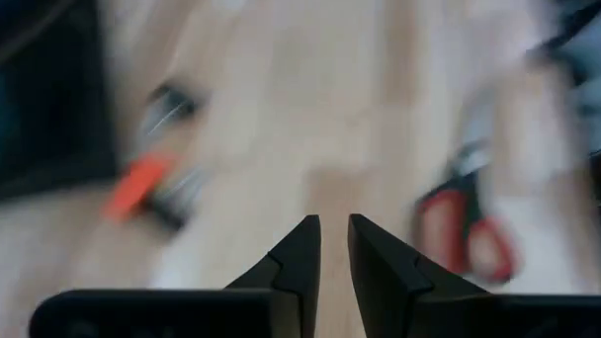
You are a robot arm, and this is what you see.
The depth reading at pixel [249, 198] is 23.5 centimeters.
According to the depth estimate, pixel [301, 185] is 24.2 centimeters from the camera.
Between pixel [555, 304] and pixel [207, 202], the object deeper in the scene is pixel [207, 202].
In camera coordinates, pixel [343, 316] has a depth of 20.6 centimeters.
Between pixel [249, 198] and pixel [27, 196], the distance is 15.2 centimeters.
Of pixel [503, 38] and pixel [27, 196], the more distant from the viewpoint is pixel [503, 38].
